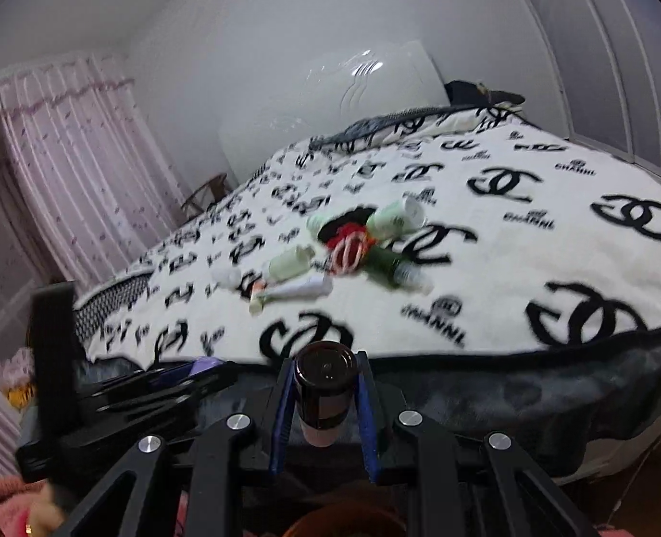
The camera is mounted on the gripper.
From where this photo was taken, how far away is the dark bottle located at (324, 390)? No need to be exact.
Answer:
0.1 m
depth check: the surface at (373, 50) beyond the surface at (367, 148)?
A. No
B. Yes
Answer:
B.
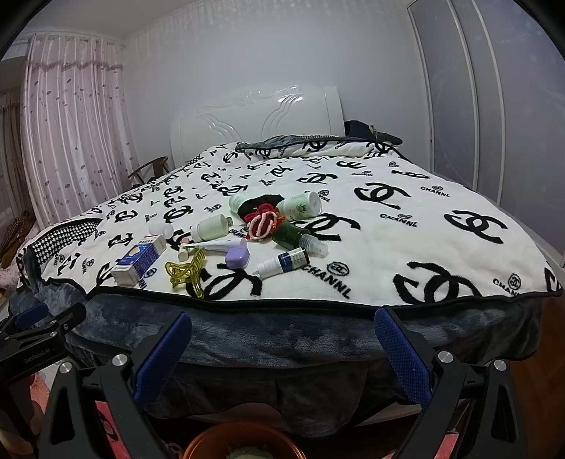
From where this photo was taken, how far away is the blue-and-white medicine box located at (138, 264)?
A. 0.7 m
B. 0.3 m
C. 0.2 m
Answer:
B.
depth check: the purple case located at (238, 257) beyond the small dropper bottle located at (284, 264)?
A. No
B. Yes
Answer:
B.
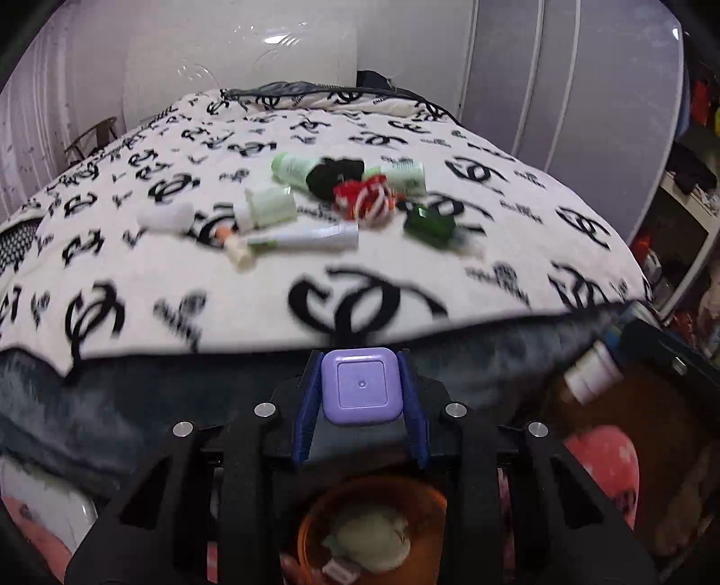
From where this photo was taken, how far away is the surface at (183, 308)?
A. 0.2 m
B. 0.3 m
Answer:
A.
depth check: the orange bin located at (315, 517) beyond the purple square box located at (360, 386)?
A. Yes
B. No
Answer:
A.
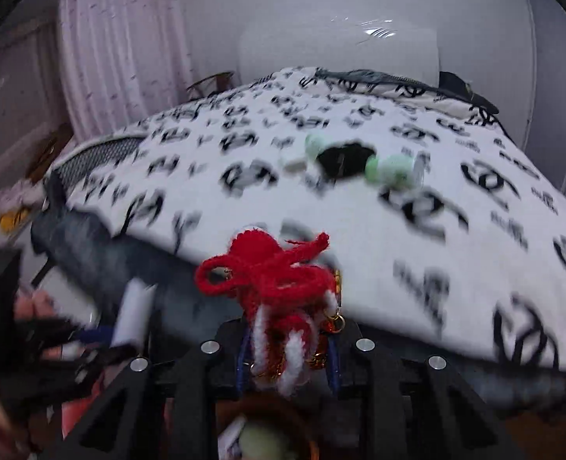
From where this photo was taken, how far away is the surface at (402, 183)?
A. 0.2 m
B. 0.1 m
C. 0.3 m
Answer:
C.
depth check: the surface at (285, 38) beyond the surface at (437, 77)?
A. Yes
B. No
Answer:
A.
